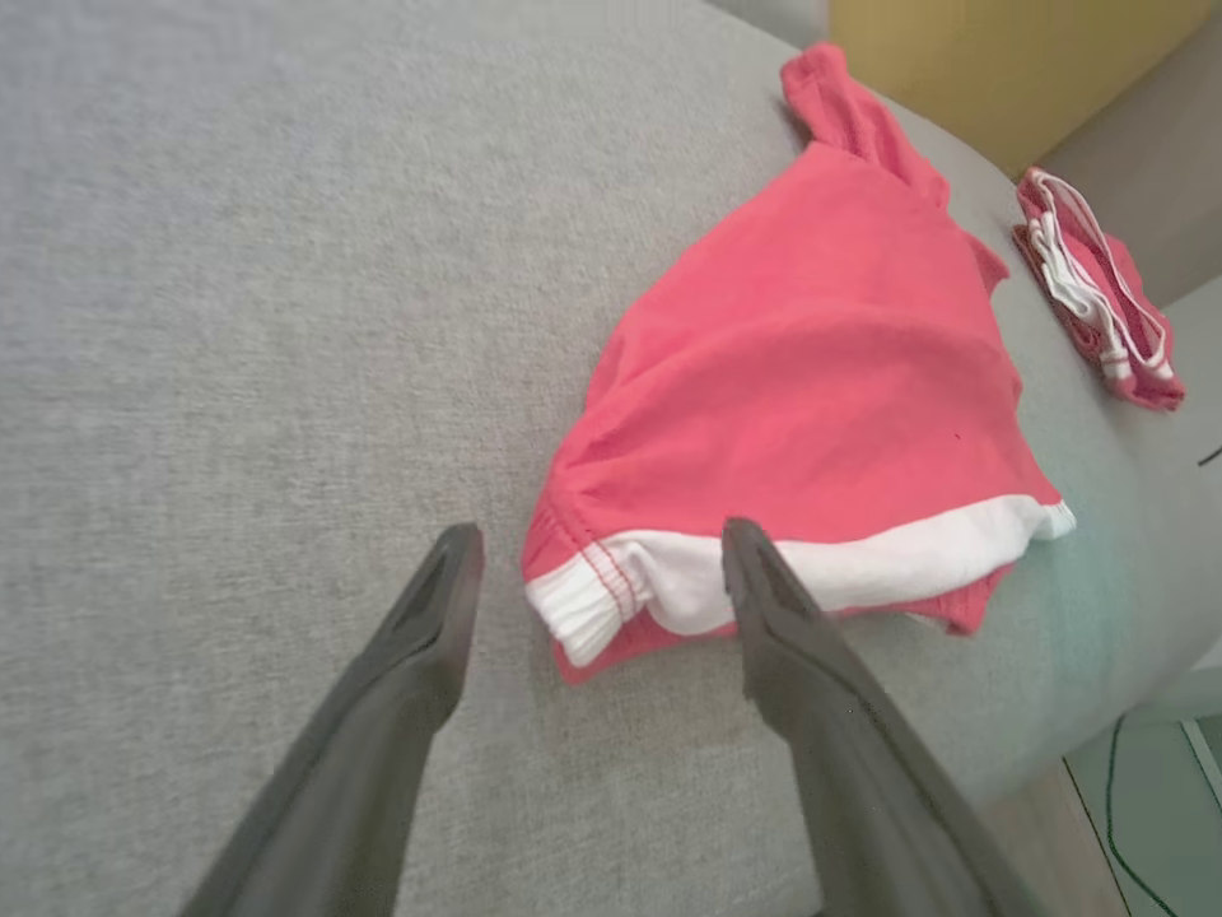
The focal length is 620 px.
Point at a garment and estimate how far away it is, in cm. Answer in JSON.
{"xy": [1077, 256], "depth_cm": 43.0}
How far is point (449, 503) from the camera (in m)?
0.154
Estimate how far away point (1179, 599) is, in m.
0.386
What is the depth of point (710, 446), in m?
0.163
